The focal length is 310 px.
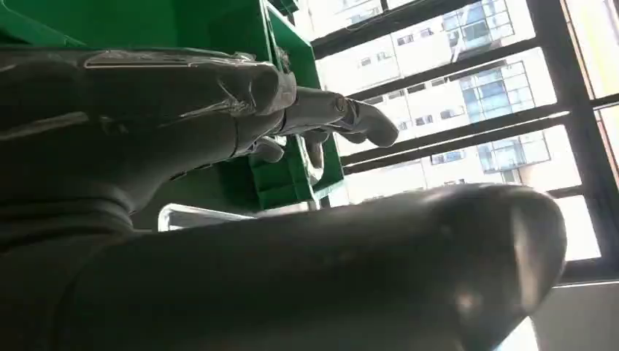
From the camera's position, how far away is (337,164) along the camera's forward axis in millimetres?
702
